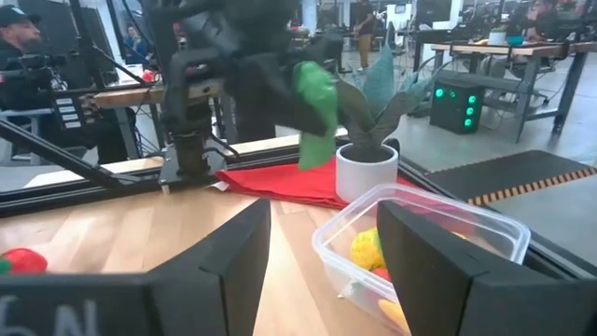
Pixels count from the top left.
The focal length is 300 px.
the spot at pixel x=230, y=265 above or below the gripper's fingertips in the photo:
below
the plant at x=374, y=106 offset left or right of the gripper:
99mm right
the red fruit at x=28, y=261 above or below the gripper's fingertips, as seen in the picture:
below
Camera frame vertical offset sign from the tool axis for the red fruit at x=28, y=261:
down
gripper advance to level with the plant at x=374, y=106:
337mm
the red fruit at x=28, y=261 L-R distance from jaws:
333mm left
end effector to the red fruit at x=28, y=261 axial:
199mm
